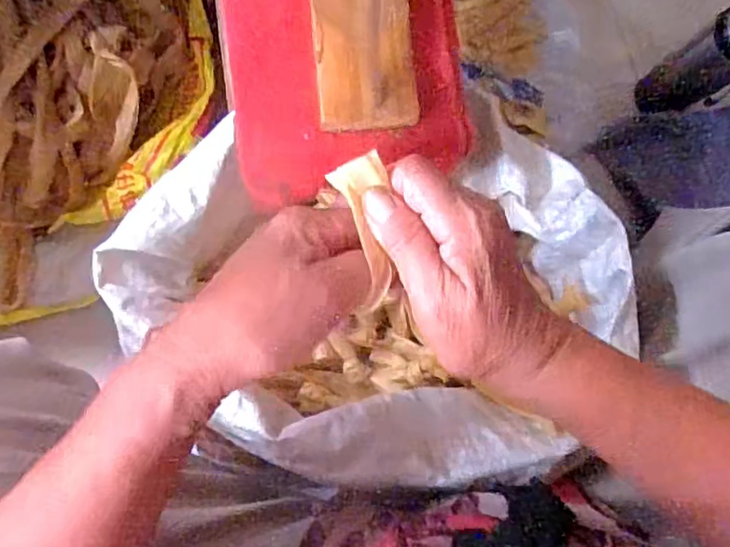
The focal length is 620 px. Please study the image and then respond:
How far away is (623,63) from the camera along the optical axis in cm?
90.1

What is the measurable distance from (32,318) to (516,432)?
606 millimetres

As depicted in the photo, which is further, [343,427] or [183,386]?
[343,427]

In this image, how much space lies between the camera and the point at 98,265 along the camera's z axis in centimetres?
40.6

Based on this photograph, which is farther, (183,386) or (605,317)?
(605,317)

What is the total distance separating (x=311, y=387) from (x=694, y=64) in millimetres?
593

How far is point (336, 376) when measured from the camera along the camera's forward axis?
0.475m

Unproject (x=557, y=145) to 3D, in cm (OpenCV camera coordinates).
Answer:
(25.5, -17.0, 81.3)

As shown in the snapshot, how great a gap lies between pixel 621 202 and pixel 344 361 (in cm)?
45.7

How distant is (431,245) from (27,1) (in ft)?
2.157

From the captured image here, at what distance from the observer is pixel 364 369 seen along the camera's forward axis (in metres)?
0.481

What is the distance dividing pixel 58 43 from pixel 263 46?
43.0 cm

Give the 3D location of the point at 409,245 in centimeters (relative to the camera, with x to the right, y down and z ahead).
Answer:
(2.0, -1.3, 27.3)

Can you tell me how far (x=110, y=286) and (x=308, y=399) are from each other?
165 mm

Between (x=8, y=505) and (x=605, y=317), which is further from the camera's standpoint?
(x=605, y=317)

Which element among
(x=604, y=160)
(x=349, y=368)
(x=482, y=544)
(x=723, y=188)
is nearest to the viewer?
(x=482, y=544)

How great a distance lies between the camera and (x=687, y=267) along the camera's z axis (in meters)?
0.445

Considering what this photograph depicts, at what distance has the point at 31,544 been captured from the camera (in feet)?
0.827

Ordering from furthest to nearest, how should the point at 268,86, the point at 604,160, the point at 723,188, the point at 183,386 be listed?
1. the point at 604,160
2. the point at 723,188
3. the point at 268,86
4. the point at 183,386

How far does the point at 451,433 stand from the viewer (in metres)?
0.392

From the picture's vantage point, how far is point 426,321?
0.898 feet

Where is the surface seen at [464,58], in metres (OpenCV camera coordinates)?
(0.131, -0.283, 0.809)

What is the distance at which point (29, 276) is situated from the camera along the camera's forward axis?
0.750m
